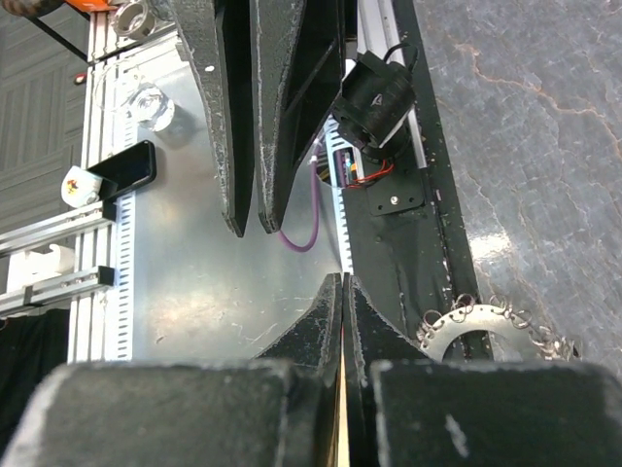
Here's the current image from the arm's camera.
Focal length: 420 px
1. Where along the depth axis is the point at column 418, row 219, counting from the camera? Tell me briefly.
50.6 centimeters.
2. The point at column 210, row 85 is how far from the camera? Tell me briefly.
Estimated at 13.6 centimeters.
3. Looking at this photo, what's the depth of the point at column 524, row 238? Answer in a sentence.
That's 45.2 centimeters.
